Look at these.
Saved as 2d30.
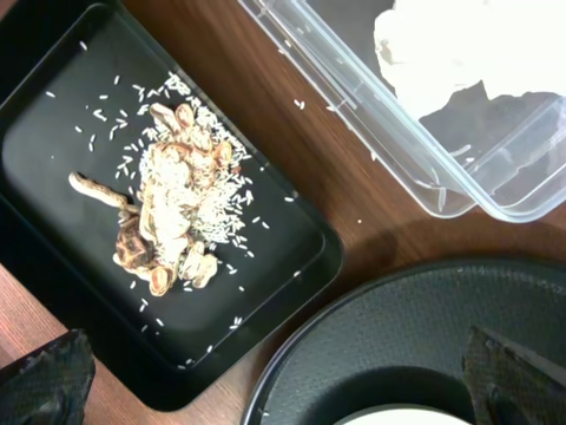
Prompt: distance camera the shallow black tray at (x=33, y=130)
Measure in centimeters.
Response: around 28.9 cm

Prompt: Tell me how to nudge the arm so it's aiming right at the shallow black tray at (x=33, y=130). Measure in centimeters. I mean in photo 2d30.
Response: left by 18.9 cm and up by 0.2 cm

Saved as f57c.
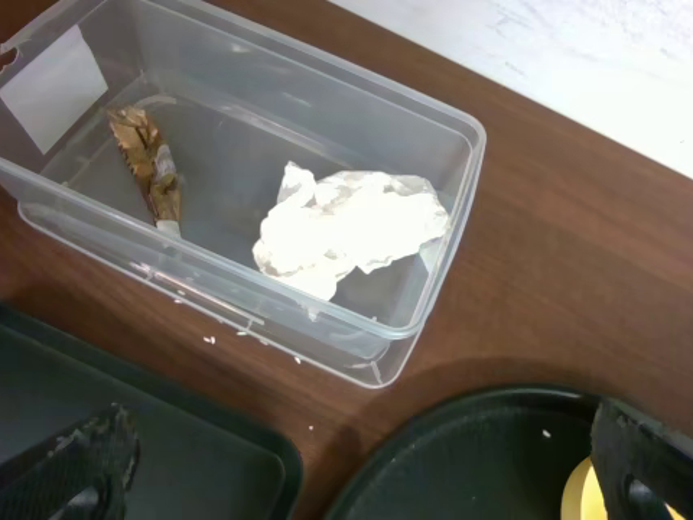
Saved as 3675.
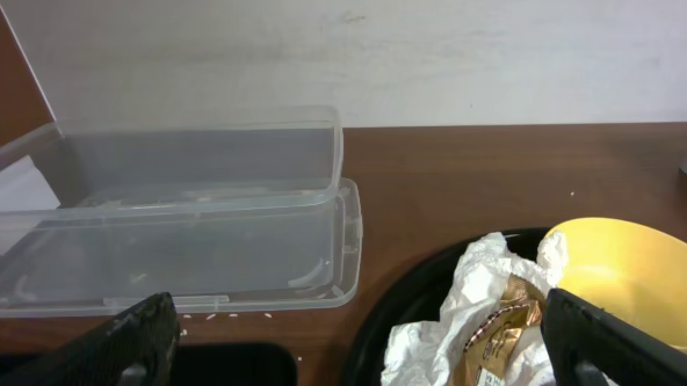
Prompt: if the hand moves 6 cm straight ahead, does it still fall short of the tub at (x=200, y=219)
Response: yes

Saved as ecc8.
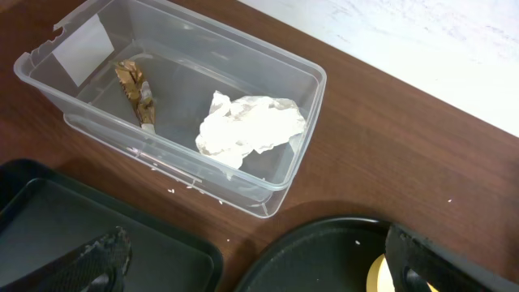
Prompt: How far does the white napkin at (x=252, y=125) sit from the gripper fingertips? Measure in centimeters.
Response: around 26.2 cm

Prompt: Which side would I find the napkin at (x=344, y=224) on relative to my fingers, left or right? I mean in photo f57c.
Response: left

